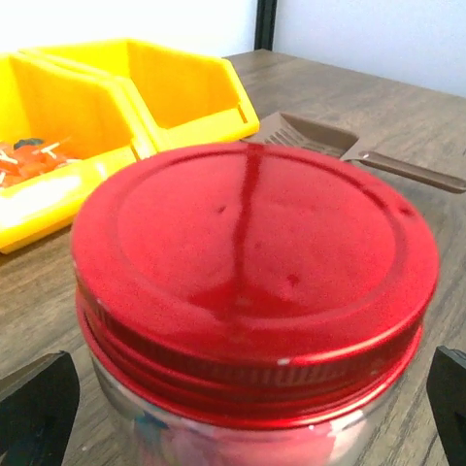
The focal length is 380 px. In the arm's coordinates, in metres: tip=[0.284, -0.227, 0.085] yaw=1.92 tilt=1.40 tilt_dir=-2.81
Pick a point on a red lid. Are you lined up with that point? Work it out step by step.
Red lid: at (258, 279)
Where the gripper would land if lowered straight down: (252, 374)
Error right in the image ≈ -0.003 m
Error up in the image ≈ -0.014 m (measured in the arm's xy plane; from this camera angle, the point appears above the landing spot)
Image right, in the arm's axes = (cos(yaw), sin(yaw)) = (cos(1.92), sin(1.92)) = (-0.342, 0.940)
Image up, in the arm's axes = (-sin(yaw), cos(yaw)) = (-0.940, -0.342)
Move = error right · image right + error up · image up = -0.003 · (-0.342, 0.940) + (-0.014) · (-0.940, -0.342) = (0.014, 0.002) m
Goal = tip + move = (0.284, -0.227) + (0.014, 0.002) = (0.298, -0.225) m
Distance to move = √(0.014² + 0.002²) = 0.014 m
Lined up (within 0.02 m)? 0.014 < 0.02, so yes
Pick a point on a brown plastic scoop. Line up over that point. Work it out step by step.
Brown plastic scoop: at (282, 128)
Where the gripper would land if lowered straight down: (252, 374)
Error right in the image ≈ 0.035 m
Error up in the image ≈ 0.327 m
Image right, in the arm's axes = (cos(yaw), sin(yaw)) = (cos(1.92), sin(1.92)) = (-0.342, 0.940)
Image up, in the arm's axes = (-sin(yaw), cos(yaw)) = (-0.940, -0.342)
Move = error right · image right + error up · image up = 0.035 · (-0.342, 0.940) + 0.327 · (-0.940, -0.342) = (-0.319, -0.079) m
Goal = tip + move = (0.284, -0.227) + (-0.319, -0.079) = (-0.035, -0.306) m
Distance to move = √((-0.319)² + (-0.079)²) = 0.329 m
Lined up before moving (within 0.02 m)? 0.329 ≥ 0.02, so no
